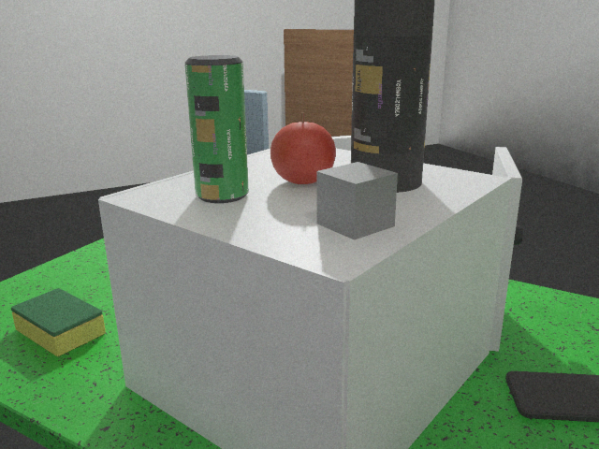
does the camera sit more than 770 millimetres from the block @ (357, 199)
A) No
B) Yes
A
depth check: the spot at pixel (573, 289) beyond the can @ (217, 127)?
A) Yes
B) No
A
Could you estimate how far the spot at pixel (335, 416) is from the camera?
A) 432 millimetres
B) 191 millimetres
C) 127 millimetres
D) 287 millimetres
A
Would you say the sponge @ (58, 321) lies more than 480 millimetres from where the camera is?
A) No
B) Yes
B
